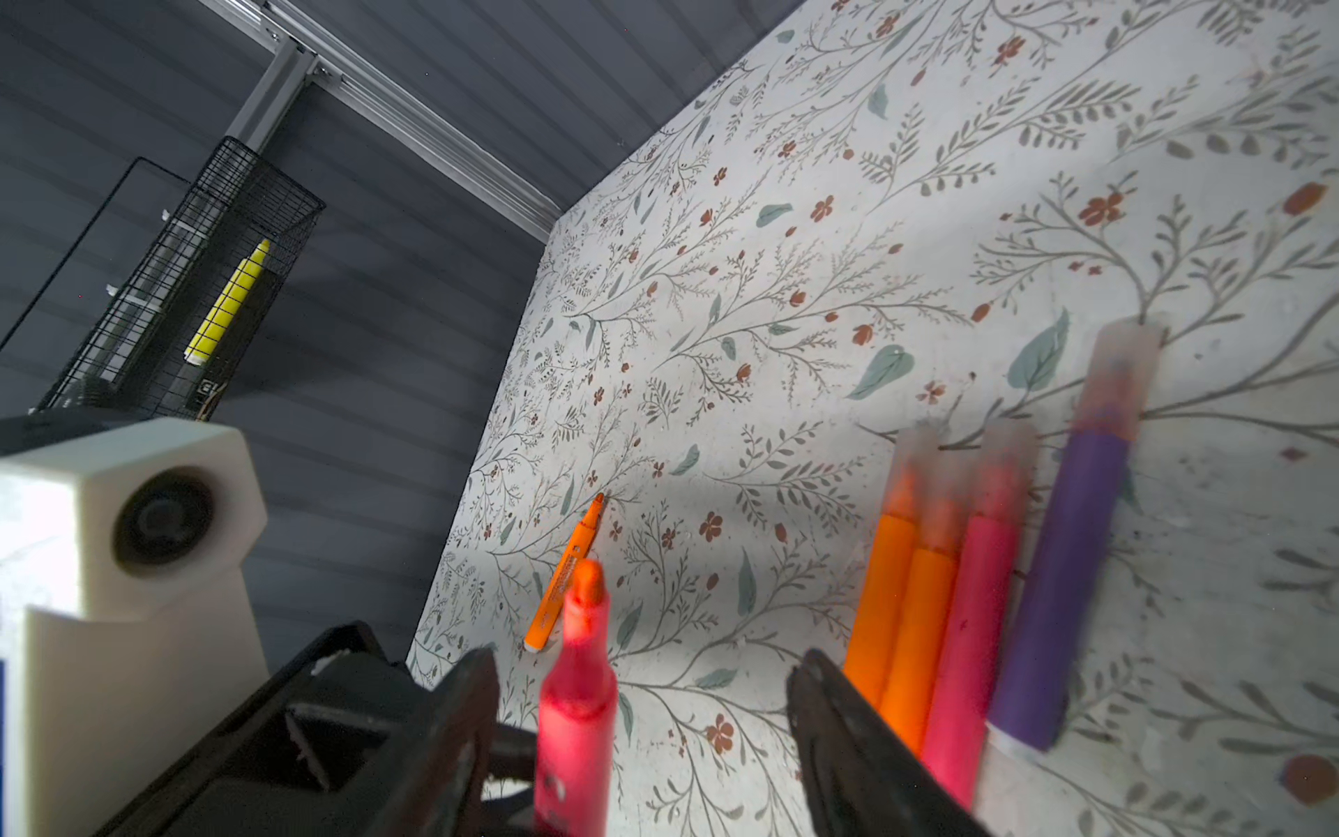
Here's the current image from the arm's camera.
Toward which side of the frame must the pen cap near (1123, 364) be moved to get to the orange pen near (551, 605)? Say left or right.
Left.
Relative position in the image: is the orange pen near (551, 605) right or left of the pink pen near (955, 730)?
Left.
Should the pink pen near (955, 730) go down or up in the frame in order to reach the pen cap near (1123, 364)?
Up.
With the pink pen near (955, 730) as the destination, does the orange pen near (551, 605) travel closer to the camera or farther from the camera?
Closer.
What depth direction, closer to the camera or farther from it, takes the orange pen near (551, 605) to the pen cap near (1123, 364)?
Closer.
